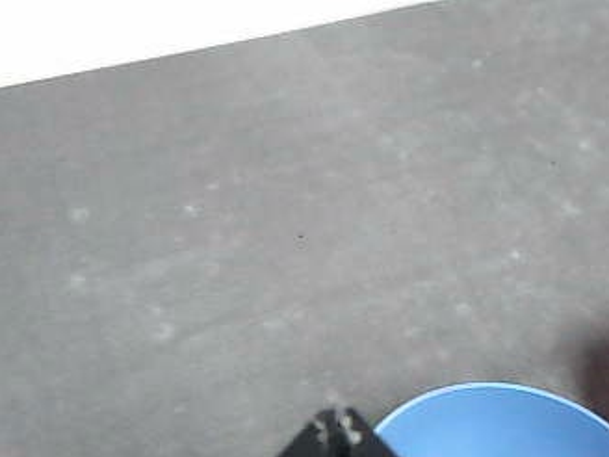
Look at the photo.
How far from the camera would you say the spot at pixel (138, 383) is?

Roughly 20.8 inches.

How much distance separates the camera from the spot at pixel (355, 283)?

23.5 inches.

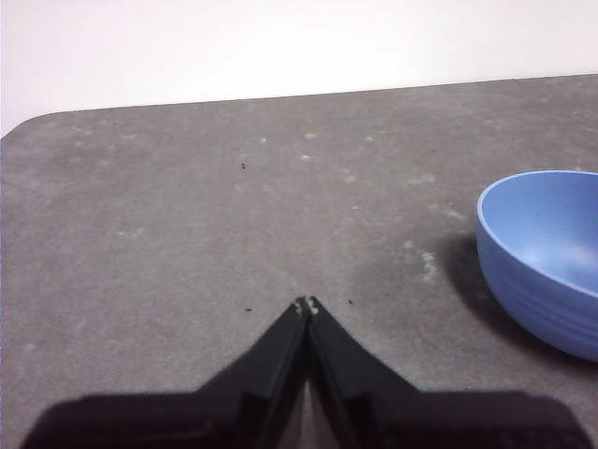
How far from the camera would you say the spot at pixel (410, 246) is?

Roughly 14.5 inches.

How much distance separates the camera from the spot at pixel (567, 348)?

9.3 inches.

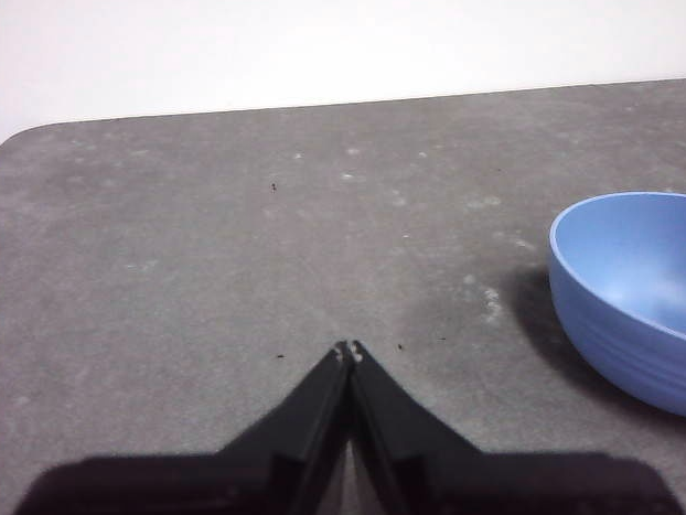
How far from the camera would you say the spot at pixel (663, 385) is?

Roughly 8.8 inches.

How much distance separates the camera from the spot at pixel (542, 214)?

17.7 inches.

